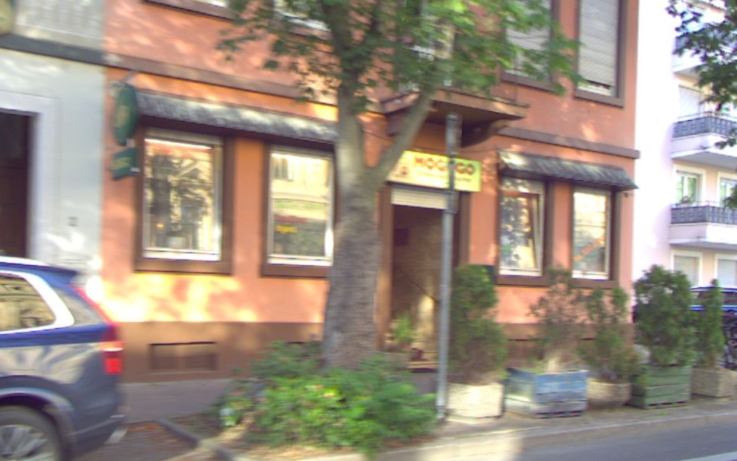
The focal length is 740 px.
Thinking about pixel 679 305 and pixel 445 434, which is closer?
pixel 445 434

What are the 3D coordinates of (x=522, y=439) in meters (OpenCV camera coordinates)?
(1.64, 2.18, 8.27)

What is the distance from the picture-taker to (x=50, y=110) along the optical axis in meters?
9.22

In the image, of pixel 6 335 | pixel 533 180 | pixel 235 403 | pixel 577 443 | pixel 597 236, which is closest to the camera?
pixel 6 335

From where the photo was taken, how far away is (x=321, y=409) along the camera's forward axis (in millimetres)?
6846

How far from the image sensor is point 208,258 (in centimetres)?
1065

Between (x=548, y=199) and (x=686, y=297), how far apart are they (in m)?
4.69

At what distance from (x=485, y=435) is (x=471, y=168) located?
628 centimetres

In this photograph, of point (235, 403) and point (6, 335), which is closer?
point (6, 335)

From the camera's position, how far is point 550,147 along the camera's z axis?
15.1m

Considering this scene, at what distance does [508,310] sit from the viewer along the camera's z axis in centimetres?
1428

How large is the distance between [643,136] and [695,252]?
447cm

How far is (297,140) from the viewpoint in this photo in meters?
11.3

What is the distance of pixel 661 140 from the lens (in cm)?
2587

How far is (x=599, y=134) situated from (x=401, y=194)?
5.26 m

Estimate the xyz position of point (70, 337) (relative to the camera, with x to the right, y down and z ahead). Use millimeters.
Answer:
(-2199, 753, 5209)

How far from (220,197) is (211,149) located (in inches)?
31.6

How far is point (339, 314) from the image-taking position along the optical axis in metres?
7.57

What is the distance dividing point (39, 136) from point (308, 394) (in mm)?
5004

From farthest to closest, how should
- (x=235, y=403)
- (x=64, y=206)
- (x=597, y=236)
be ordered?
(x=597, y=236), (x=64, y=206), (x=235, y=403)

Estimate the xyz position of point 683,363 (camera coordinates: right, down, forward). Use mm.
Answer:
(4683, 1945, 11983)

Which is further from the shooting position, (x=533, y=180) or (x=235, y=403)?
(x=533, y=180)

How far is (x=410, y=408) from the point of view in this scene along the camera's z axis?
7.29 metres
